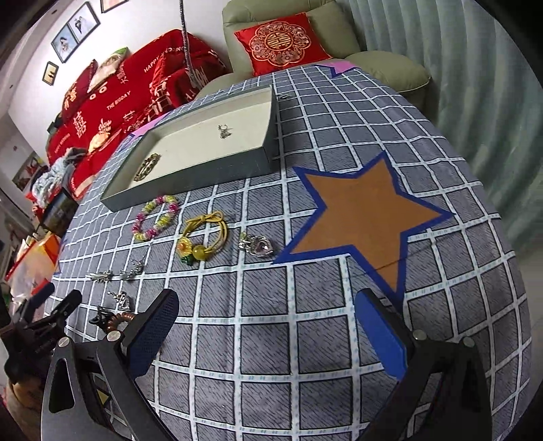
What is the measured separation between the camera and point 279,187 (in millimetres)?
200

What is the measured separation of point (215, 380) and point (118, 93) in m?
2.04

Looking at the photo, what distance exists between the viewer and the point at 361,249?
144 mm

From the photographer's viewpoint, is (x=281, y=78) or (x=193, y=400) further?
(x=281, y=78)

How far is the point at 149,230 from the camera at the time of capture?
218mm

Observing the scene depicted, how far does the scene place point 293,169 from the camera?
208mm

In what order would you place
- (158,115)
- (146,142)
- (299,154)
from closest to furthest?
(299,154) < (146,142) < (158,115)

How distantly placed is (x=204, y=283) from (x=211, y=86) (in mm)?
895

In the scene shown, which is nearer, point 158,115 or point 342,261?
point 342,261

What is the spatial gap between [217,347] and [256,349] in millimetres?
31

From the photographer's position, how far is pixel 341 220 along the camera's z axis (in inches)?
6.39

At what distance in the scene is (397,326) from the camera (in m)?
0.07

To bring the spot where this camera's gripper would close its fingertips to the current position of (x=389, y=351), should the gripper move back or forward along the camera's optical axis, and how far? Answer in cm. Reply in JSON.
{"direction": "back", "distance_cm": 6.6}

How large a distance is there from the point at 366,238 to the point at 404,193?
2.50 inches

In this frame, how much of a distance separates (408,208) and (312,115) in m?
0.20

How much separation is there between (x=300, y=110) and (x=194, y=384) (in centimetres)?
35.7

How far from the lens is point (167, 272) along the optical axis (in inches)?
7.34

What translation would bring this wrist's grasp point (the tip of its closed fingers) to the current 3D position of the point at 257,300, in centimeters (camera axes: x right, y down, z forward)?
(-0.7, 1.3, 1.7)

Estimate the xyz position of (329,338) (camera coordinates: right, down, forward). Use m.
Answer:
(0.041, 0.069, 0.119)

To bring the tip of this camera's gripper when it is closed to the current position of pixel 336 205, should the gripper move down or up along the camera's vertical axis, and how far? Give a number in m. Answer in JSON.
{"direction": "up", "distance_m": 0.060}

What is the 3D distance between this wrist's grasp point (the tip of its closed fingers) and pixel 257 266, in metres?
0.04

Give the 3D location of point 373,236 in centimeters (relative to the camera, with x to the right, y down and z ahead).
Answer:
(8.3, 0.4, 14.7)

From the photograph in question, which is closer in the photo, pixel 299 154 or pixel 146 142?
pixel 299 154

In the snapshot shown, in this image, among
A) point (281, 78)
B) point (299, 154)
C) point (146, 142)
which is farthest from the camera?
point (281, 78)

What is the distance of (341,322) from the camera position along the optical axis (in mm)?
122

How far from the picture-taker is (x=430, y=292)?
4.31 inches

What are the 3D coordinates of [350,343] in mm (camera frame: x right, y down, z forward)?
(54, 72, 113)
